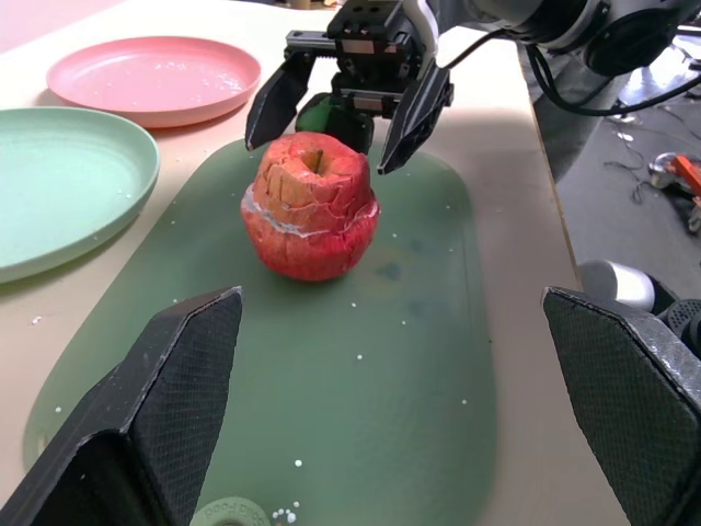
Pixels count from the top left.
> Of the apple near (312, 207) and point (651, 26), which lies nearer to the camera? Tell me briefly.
Going with the apple near (312, 207).
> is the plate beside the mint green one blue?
No, it's pink.
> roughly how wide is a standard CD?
A standard CD is 12 cm across.
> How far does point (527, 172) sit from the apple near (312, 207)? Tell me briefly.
My estimate is 0.212 m.
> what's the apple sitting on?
The apple is on a green cutting board or mat.
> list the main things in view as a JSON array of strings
["apple", "green cutting board", "pink plate", "mint green plate", "robot arm with black gripper", "black gripper fingers", "table", "black cable"]
